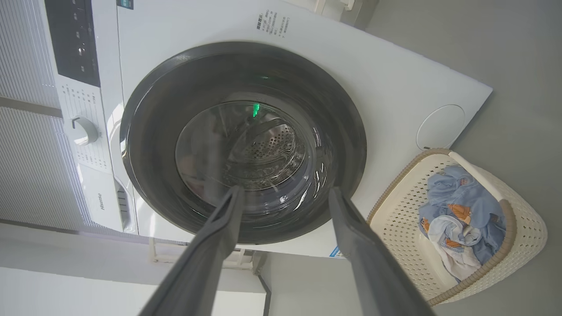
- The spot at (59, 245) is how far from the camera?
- 191.1 centimetres
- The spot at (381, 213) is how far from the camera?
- 54.1 centimetres
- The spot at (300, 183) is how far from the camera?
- 54.2 centimetres
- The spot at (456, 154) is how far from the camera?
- 34.9 centimetres
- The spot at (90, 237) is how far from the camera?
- 207.9 centimetres
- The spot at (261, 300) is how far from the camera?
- 171.5 centimetres
